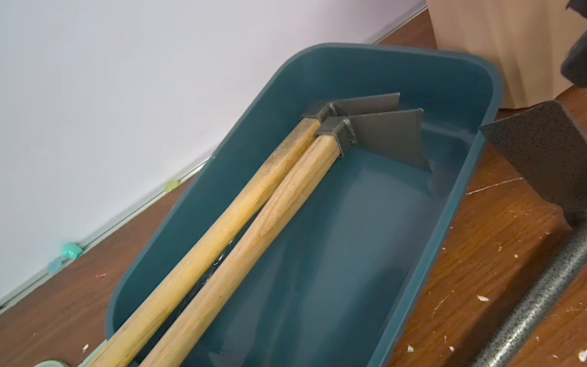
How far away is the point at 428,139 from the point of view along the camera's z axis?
1.150ft

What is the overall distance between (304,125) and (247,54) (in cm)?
14.5

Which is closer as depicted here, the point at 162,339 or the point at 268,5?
the point at 162,339

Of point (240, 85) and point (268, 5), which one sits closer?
point (268, 5)

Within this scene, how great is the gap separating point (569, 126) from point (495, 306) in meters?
0.14

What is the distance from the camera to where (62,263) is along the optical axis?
53.1cm

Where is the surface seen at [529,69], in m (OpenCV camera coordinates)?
(0.208, -0.095, 0.278)

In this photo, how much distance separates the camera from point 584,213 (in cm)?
21.0

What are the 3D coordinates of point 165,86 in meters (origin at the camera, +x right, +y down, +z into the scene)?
(-0.146, -0.104, 0.475)

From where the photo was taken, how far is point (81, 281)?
485 millimetres

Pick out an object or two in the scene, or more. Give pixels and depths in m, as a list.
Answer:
- small hoe (511,332): 0.193 m
- storage box (328,306): 0.296 m

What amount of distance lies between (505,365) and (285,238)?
0.23 m

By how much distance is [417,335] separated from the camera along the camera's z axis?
244 mm

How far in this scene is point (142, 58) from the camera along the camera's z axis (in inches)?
17.73

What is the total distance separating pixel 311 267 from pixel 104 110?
1.010 feet

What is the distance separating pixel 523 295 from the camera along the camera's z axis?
20.6 cm

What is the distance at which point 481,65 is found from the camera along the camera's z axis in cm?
27.9

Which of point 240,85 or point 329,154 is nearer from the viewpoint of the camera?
point 329,154
